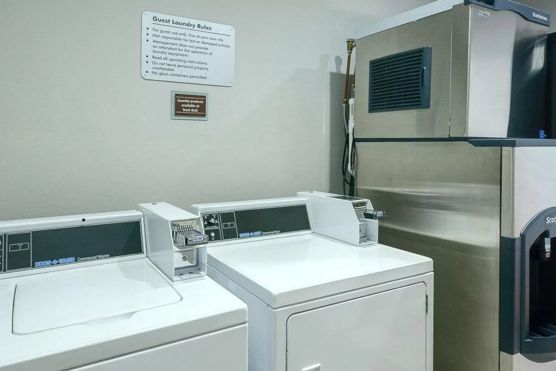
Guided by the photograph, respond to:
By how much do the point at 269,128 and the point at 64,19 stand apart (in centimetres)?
96

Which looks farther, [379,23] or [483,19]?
[379,23]

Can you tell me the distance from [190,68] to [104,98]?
1.26 feet

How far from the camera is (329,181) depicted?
7.69 ft

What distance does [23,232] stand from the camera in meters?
1.38

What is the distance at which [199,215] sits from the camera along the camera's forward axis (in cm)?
167

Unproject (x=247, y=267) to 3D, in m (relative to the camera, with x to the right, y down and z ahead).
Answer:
(-0.10, 0.27, 1.39)

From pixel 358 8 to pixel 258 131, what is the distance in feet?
3.13

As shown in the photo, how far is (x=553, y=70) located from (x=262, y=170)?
1.41m

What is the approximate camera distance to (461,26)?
5.34ft

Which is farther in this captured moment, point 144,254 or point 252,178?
point 252,178

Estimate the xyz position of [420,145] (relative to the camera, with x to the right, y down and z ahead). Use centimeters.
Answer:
(61, -17, 180)

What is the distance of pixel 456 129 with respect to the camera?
64.9 inches

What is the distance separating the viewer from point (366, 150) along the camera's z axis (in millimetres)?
2114

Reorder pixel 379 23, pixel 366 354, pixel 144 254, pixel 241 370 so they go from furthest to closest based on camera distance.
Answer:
pixel 379 23, pixel 144 254, pixel 366 354, pixel 241 370

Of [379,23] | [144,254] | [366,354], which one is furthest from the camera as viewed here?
[379,23]

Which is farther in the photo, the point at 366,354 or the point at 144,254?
the point at 144,254

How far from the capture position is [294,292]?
3.83 ft

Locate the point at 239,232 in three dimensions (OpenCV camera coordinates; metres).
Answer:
(-0.16, 0.20, 1.76)

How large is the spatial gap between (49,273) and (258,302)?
2.25ft

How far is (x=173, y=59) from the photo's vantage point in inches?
73.1

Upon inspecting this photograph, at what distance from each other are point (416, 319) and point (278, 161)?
1.05 meters

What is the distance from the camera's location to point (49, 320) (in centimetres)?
101
